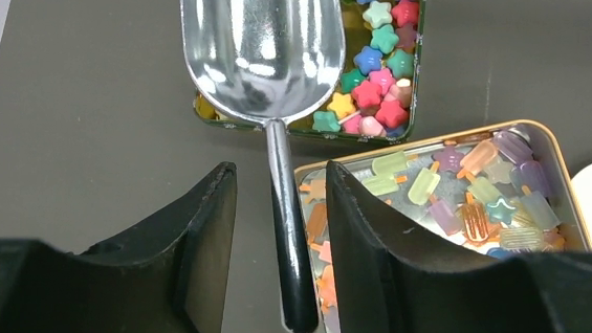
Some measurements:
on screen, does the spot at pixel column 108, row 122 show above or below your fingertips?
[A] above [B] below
[A] above
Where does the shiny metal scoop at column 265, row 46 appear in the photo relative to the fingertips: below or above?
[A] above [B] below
[A] above
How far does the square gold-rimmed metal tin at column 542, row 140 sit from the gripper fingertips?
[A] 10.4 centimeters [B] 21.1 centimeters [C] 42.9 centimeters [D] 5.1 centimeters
[B] 21.1 centimeters
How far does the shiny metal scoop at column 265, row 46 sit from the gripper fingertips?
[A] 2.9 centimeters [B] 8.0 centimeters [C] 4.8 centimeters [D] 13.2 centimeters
[C] 4.8 centimeters
